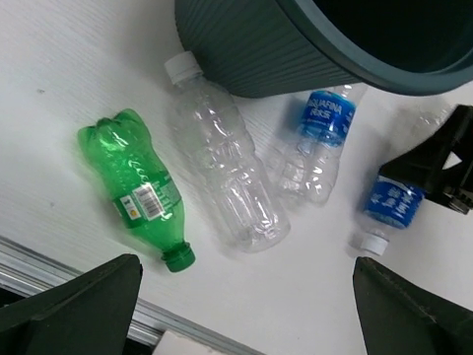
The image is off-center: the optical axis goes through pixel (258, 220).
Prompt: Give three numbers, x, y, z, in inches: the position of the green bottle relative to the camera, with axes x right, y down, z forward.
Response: (-4.9, -2.6, 13.3)

